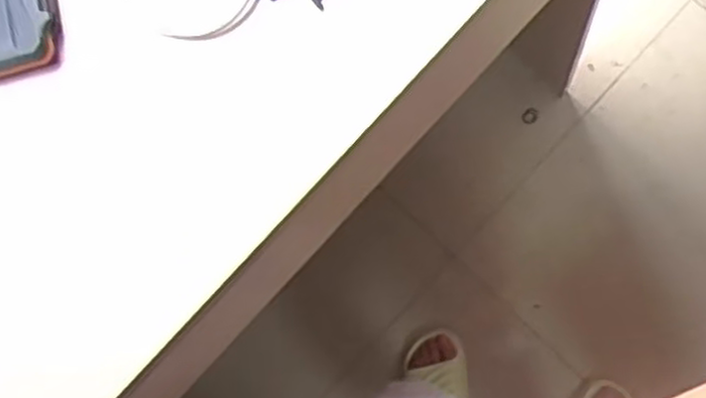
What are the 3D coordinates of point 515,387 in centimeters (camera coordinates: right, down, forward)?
(26.5, 30.6, 120.6)

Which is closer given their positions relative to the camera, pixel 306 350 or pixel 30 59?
pixel 30 59

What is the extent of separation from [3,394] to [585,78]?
0.965 meters

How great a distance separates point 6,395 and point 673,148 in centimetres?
99.3

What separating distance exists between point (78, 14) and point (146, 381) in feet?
0.879

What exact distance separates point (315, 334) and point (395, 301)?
141mm

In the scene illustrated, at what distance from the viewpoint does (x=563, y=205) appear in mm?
1236

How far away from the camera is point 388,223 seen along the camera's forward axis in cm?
125.7

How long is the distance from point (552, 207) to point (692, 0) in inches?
16.56

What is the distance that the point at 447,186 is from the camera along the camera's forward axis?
1261 millimetres

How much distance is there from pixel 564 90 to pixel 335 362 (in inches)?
23.14

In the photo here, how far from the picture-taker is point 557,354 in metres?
1.199

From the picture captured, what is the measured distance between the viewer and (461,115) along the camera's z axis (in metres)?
1.241

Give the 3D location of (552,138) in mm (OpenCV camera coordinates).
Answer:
(338, -102, 1246)

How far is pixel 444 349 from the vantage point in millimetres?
1210

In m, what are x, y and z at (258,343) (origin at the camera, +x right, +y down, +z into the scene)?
(-0.146, 0.227, 1.195)

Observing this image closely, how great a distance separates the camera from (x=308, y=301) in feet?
4.019

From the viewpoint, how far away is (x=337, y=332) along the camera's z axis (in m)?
1.228

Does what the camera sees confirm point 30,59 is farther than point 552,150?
No

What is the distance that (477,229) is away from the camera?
125.4 cm
